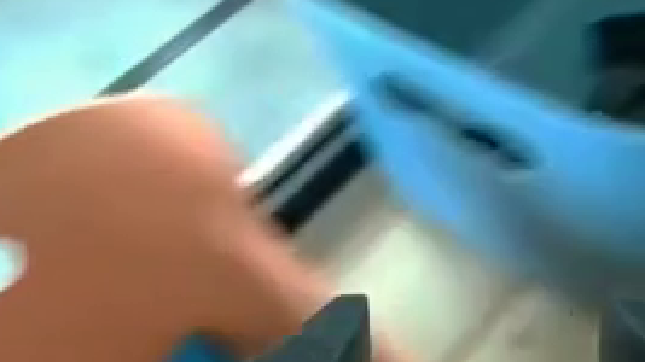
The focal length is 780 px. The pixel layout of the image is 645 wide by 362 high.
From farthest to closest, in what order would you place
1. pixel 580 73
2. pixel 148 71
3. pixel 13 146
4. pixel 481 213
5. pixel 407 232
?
pixel 148 71 → pixel 580 73 → pixel 407 232 → pixel 481 213 → pixel 13 146

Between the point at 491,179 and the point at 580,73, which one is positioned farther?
the point at 580,73

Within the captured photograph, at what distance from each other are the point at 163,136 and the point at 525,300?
0.15m

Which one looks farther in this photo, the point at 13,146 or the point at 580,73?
the point at 580,73

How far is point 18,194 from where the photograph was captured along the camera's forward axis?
0.753 ft

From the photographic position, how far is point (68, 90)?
197.2 centimetres

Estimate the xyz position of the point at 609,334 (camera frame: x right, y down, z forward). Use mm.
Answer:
(38, 20, 98)

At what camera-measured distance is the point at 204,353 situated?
0.881 feet

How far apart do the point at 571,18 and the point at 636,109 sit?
78 millimetres

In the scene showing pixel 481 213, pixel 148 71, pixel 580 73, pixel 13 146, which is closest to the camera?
pixel 13 146

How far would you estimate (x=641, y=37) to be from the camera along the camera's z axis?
33.2 cm

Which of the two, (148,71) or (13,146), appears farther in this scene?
(148,71)

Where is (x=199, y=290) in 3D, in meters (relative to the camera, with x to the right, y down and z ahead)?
(-0.039, 0.036, 0.262)

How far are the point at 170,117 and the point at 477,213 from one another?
0.363 feet

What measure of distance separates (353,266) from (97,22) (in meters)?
1.97

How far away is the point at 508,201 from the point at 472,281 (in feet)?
0.21

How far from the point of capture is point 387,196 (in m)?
0.34

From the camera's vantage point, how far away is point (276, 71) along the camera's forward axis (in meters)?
1.83

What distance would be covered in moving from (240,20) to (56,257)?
1.81 m

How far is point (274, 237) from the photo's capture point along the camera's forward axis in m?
0.23

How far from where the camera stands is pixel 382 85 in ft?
0.82

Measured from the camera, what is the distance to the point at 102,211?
241mm

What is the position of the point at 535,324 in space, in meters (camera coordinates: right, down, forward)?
(0.078, 0.052, 0.277)
